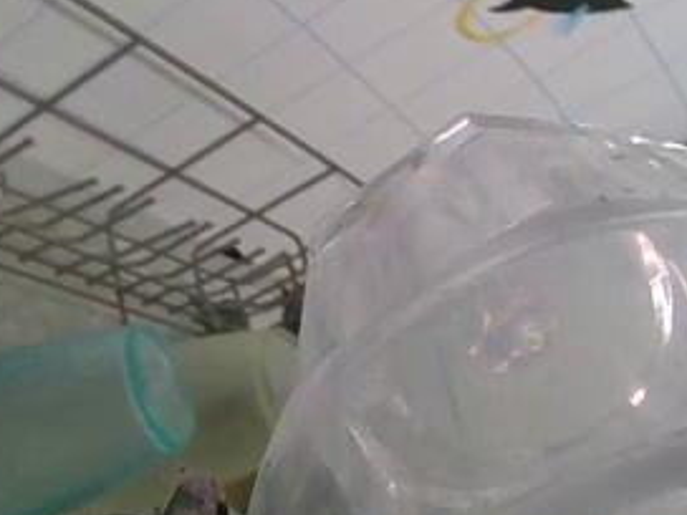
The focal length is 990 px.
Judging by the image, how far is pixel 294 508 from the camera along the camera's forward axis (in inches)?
3.34

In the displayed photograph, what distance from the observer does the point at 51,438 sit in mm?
379

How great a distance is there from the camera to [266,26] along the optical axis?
641 mm

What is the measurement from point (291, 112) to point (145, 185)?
0.408ft

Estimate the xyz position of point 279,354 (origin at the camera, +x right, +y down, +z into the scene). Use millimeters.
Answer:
(-31, 45, 472)

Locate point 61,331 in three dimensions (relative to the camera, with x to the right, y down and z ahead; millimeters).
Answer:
(-172, 45, 594)

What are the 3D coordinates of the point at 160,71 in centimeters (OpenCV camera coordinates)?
(-12.3, -12.4, 64.8)

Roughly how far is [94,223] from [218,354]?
0.261 m

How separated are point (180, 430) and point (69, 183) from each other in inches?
13.69

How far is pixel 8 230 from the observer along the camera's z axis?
590 mm

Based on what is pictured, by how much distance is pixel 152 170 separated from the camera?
0.730 metres

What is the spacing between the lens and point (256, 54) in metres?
0.662

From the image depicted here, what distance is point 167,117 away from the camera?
27.19 inches

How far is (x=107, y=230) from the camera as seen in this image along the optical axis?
694mm

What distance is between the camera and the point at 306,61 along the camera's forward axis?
68.5 centimetres
